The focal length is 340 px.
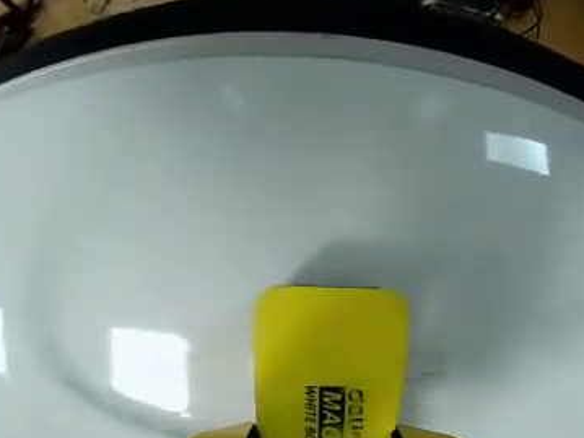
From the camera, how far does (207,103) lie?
159mm

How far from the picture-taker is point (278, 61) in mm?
161

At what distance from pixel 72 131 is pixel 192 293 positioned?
0.391 feet

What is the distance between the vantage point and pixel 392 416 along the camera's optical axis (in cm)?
9.7

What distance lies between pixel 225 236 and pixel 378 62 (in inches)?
4.45

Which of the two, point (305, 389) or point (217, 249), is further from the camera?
point (217, 249)

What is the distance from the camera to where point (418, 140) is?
0.151 meters

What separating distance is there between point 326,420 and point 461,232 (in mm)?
103

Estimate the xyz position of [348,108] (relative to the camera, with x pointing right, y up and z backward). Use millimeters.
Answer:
(25, 53, -155)

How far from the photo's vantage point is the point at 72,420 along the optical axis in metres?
0.139

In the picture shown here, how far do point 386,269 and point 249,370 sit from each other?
75mm

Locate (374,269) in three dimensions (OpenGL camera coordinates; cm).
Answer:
(3.6, -2.1, -14.4)

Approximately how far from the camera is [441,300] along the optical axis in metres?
0.141

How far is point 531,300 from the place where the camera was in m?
0.139

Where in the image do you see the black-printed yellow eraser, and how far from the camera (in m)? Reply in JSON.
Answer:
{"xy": [331, 373], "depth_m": 0.098}

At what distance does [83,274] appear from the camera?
15.0 centimetres

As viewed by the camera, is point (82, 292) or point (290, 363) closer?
point (290, 363)
